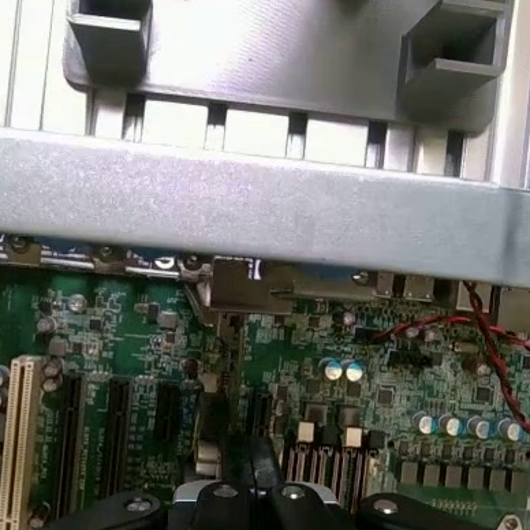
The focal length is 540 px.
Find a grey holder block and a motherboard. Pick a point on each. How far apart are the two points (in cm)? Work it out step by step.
Grey holder block: at (445, 89), depth ≈ 23.7 cm
Motherboard: at (403, 414), depth ≈ 24.5 cm
Difference in the image plane ≈ 14.7 cm
Depth difference = 24.5 − 23.7 = 0.8 cm
Straight-line distance = √(difference in the image plane² + depth difference²) = √(14.7² + 0.8²) = 14.7 cm
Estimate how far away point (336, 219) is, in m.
0.087
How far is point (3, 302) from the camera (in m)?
0.235
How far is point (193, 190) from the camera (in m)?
0.086
